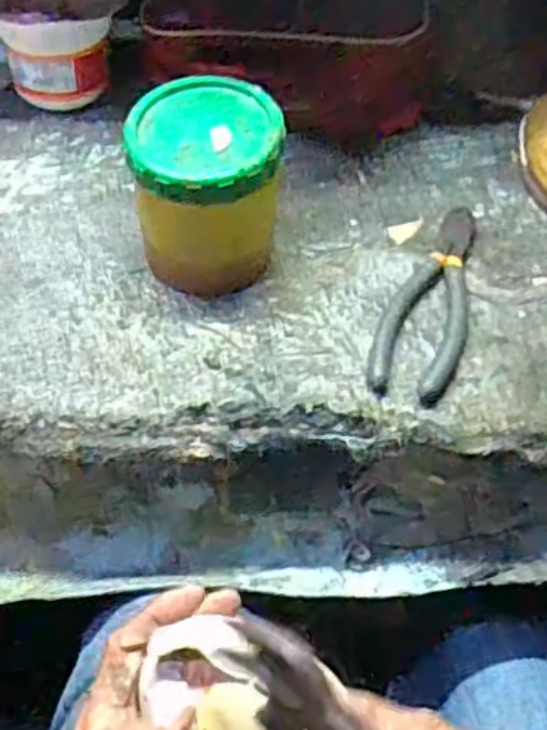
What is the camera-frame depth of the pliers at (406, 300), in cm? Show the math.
Edge pixels: (446, 213), (386, 392)
Actual size across the view ~ 12.0 cm
Size in the image = sqrt((446 - 386)**2 + (392 - 213)**2) = 189 px
Focal length ~ 830 px
Depth = focal length * actual size / size in the image = 830 * 12.0 / 189 = 52.7 cm
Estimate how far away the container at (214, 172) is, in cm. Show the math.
Edge pixels: (203, 75), (203, 297)
Actual size across the view ~ 13.9 cm
Size in the image = 297 - 75 = 222 px
Depth = focal length * actual size / size in the image = 830 * 13.9 / 222 = 52.0 cm
